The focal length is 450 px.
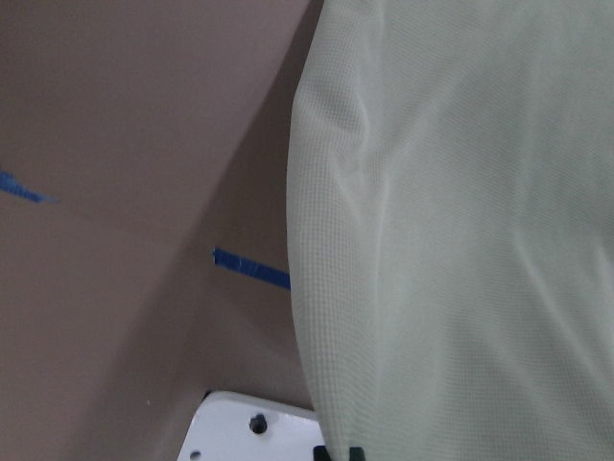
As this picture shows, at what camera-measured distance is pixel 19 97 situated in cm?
24.5

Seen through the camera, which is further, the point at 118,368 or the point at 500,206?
the point at 500,206

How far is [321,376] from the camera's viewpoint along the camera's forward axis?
0.514ft

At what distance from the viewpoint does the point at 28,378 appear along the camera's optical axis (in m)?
0.262

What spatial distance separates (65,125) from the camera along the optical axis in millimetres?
253

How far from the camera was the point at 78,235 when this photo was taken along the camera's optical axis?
0.261 meters

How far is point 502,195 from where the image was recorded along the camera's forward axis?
32.7cm

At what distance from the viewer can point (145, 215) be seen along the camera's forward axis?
27.0cm

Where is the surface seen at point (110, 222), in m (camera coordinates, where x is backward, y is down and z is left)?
(-0.265, -0.006, 0.117)

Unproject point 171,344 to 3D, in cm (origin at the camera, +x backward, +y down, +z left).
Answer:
(-28.2, 7.0, 8.6)

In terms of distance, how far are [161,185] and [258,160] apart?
0.061 m

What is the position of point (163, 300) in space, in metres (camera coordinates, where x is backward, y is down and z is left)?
(-0.278, 0.042, 0.090)

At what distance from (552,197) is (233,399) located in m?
0.276

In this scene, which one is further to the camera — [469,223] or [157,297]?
[469,223]

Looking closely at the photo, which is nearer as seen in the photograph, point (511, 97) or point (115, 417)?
point (115, 417)

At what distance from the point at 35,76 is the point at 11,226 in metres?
0.085

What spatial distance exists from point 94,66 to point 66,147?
0.049 metres

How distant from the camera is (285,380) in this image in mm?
304

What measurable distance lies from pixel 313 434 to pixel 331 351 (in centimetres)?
16.3

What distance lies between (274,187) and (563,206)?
0.743ft

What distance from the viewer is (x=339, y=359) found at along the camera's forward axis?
160 millimetres
